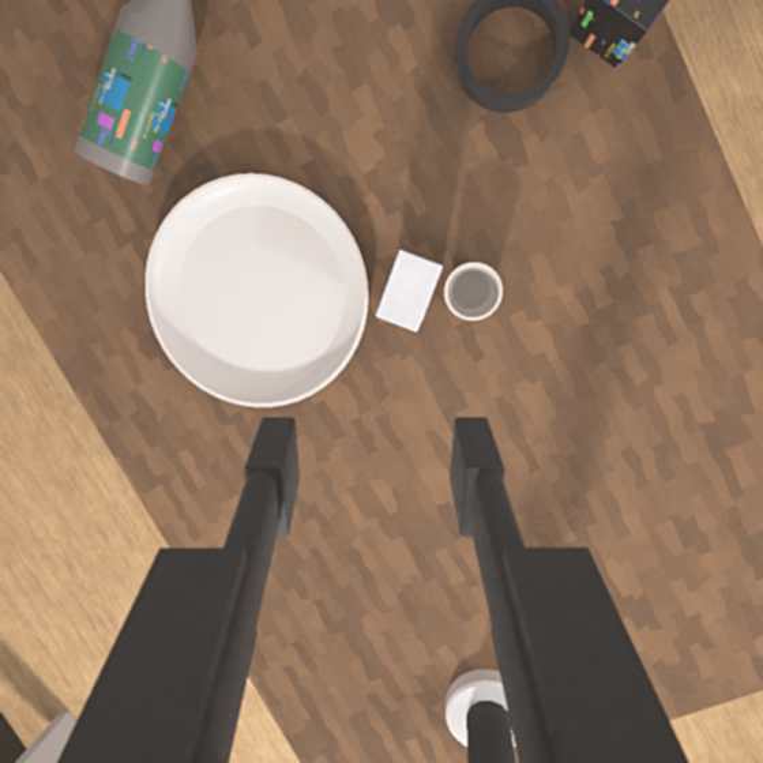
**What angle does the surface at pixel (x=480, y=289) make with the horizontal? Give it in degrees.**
1

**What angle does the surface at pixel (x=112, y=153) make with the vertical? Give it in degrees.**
64

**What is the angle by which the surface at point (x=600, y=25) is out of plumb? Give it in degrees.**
0

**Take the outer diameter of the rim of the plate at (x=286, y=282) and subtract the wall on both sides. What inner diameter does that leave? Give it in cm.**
21

